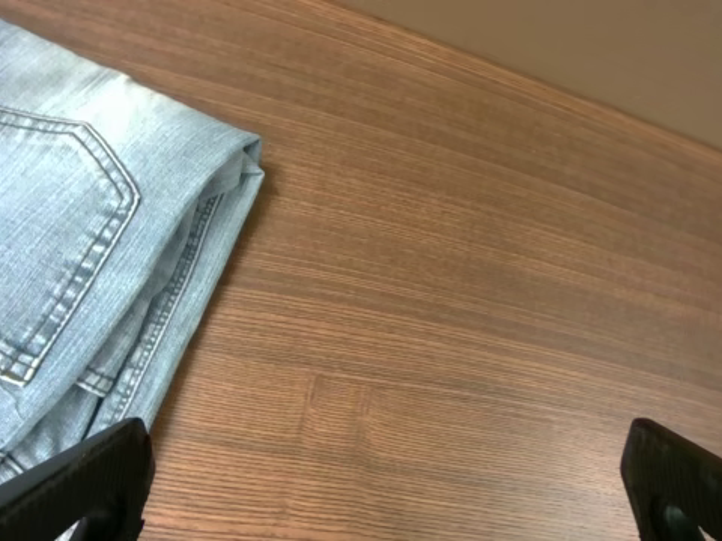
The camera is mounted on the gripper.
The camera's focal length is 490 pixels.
Q: Quick one: depth of point (621,501)?
A) 8.3 cm
B) 32.8 cm
C) 16.5 cm
A: B
Q: Which is the more faraway one, point (29,214) or point (591,493)?
A) point (29,214)
B) point (591,493)
A: B
Q: Check which of point (641,426) and point (273,280) is farther from the camera.
A) point (641,426)
B) point (273,280)
A: B
Q: Measure the straight-line distance from point (29,214) to point (621,501).
A) 84.1 cm
B) 40.9 cm
A: B
